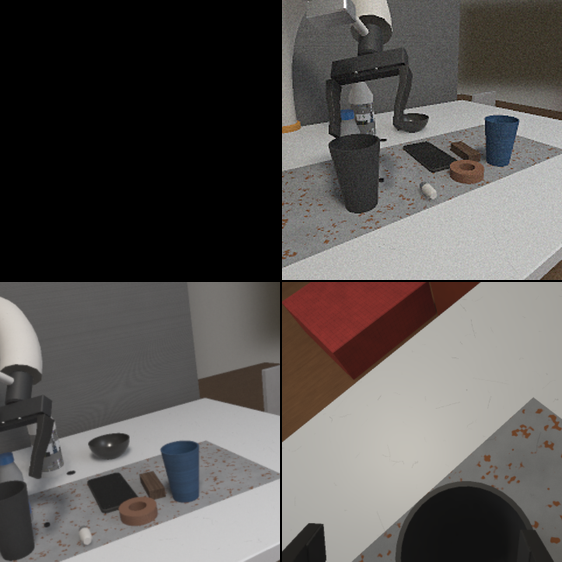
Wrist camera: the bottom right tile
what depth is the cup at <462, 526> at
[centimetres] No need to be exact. approximately 24 centimetres
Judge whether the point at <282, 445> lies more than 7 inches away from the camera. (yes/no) yes
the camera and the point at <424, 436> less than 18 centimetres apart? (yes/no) no
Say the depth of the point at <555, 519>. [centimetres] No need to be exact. approximately 24 centimetres
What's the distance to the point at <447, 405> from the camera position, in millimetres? approximately 312 millimetres
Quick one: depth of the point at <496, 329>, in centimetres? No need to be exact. approximately 34 centimetres
